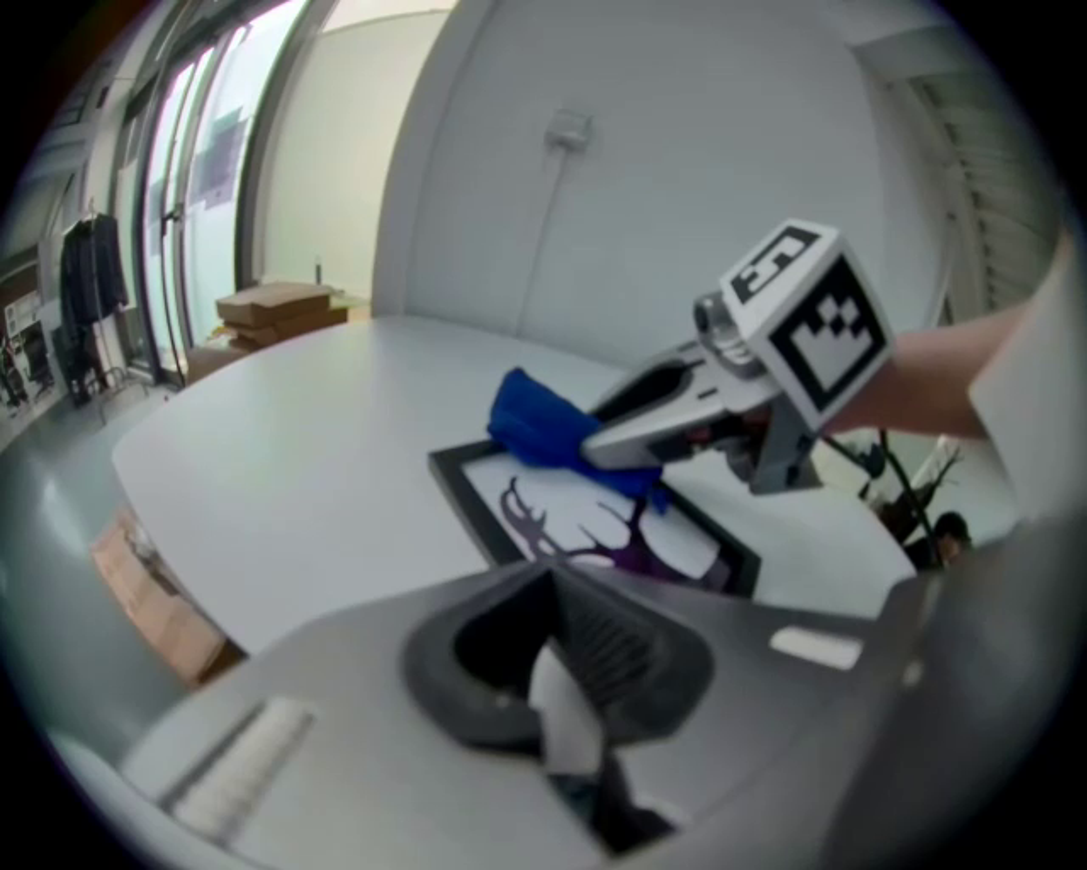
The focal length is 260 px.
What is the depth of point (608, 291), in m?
0.535
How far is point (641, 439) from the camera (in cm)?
14.6
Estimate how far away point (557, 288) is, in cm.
53.6
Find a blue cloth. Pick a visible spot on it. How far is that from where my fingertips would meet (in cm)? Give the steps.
Where the fingertips would meet: at (564, 551), depth: about 11.0 cm
Blue cloth: at (534, 422), depth: about 18.0 cm
Ahead = object depth - fingertip depth = 18.0 - 11.0 = 7.0 cm
Right of the fingertips: about -1.7 cm
Down from the fingertips: about -6.2 cm
Total distance = sqrt(ahead^2 + right^2 + down^2) = sqrt(7.0^2 + (-1.7)^2 + (-6.2)^2) = 9.5 cm
